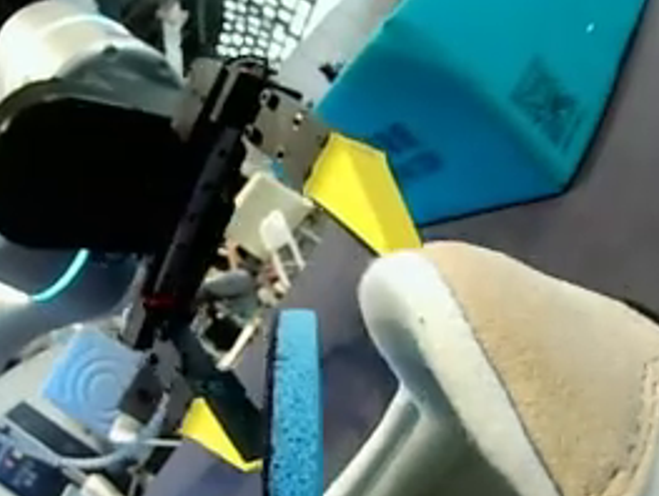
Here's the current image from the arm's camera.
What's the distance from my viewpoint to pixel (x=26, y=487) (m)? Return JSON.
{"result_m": 3.38}
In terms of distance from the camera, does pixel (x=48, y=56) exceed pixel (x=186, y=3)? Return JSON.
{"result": false}
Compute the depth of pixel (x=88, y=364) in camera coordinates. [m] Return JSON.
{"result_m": 2.89}
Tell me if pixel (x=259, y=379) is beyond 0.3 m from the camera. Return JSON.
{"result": true}
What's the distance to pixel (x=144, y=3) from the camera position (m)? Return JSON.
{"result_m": 6.54}
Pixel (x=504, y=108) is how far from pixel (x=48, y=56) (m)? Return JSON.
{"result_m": 0.26}
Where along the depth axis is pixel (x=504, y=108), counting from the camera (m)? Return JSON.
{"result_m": 0.28}
